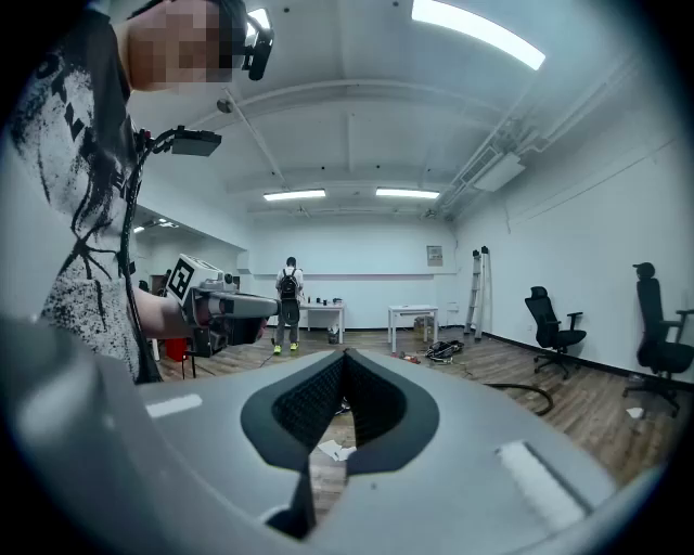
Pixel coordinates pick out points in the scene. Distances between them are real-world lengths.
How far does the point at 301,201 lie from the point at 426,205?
292.5 cm

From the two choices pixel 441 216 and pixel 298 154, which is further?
pixel 441 216

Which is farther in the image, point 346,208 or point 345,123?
point 346,208

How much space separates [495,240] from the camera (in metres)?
2.526

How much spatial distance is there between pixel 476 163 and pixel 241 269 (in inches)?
209.73

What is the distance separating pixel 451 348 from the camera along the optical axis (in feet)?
7.156

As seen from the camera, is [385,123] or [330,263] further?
[330,263]

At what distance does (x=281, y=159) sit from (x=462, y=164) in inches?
129.60

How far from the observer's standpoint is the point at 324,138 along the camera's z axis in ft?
6.968

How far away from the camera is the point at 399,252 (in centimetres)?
388.9

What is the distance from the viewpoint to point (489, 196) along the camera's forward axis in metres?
2.485

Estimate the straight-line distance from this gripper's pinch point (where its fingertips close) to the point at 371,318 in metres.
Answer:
3.925

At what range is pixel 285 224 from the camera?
3.968 m

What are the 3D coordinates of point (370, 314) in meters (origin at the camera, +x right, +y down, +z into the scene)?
(0.563, 1.026, 3.845)

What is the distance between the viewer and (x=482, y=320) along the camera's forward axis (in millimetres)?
2660

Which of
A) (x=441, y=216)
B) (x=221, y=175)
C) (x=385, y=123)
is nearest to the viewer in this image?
(x=385, y=123)

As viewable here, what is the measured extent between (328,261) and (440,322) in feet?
10.613

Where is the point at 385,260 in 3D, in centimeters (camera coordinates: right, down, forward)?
(92.8, -27.3, 388.1)

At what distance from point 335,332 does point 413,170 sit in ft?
11.249

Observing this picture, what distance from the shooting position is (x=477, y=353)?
2031 mm

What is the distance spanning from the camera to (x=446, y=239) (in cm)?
389.2

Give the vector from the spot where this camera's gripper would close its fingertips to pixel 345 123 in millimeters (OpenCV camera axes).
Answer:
(-12, -2163, 1754)

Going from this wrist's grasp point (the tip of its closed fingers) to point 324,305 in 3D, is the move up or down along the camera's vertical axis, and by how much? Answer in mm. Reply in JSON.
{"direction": "down", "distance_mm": 683}

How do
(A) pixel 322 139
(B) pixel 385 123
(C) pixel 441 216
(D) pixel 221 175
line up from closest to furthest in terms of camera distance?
(B) pixel 385 123 < (A) pixel 322 139 < (D) pixel 221 175 < (C) pixel 441 216

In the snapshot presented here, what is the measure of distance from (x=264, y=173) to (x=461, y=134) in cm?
350.6

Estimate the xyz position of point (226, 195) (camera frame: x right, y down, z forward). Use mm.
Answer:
(-2596, -1647, 2899)

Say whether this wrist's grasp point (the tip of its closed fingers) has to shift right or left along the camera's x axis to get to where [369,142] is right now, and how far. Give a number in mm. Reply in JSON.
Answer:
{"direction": "right", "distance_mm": 362}
